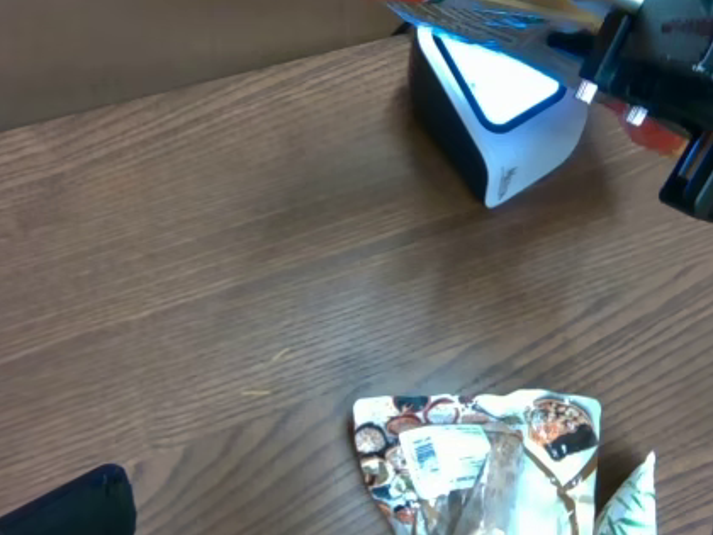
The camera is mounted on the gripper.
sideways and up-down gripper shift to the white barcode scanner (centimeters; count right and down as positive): [5.3, -2.5]
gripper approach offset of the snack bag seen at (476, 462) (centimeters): 17.1
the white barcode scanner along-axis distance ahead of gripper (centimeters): 29.6
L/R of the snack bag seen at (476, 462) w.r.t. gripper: right
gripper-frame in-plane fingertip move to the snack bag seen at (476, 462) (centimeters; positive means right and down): [3.4, 14.7]
